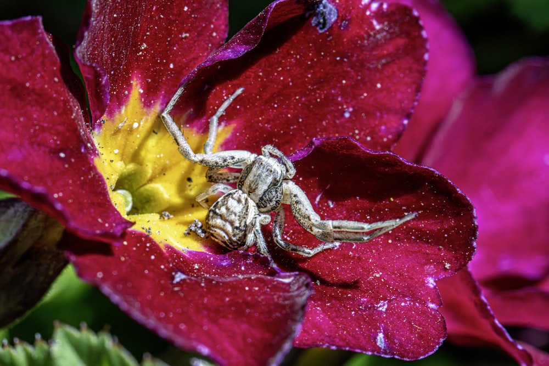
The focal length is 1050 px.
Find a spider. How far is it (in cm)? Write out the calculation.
Position in the image: (262, 196)
Endpoints: (161, 117), (367, 240)
Size in the image = √((367 − 161)² + (240 − 117)²) = 240 px
Actual size ≈ 1.4 cm
Depth = focal length × actual size / size in the image = 1050 × 1.4 / 240 = 6.1 cm
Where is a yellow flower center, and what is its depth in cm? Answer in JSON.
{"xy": [152, 173], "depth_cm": 6.3}
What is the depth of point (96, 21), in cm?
5.3
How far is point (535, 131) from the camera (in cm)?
7.9
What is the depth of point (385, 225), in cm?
5.6
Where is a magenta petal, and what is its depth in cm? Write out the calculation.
Position in the image: (383, 264)
Endpoints: (370, 151), (388, 355)
Size in the image = √((388 − 370)² + (355 − 151)²) = 205 px
Actual size ≈ 1.1 cm
Depth = focal length × actual size / size in the image = 1050 × 1.1 / 205 = 5.6 cm
